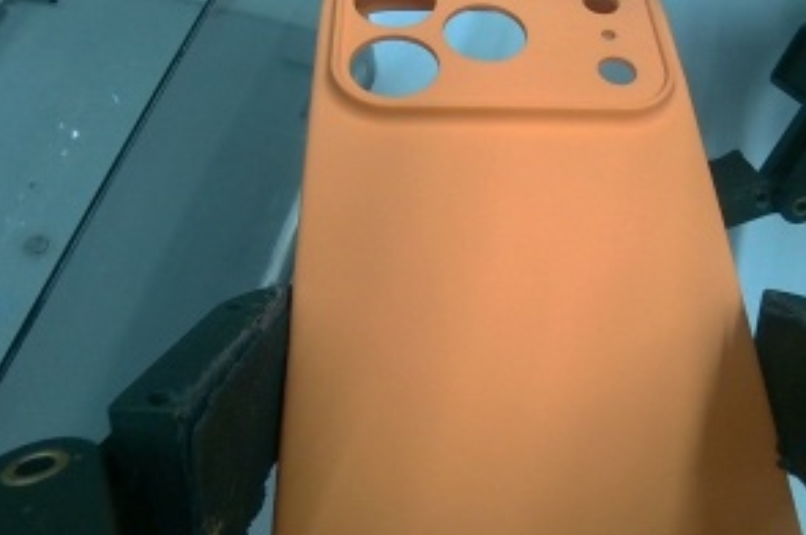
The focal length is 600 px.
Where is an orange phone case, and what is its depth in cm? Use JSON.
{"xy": [525, 443], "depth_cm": 8.0}
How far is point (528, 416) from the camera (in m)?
0.081
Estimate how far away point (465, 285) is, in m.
0.086
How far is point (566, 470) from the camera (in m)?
0.079
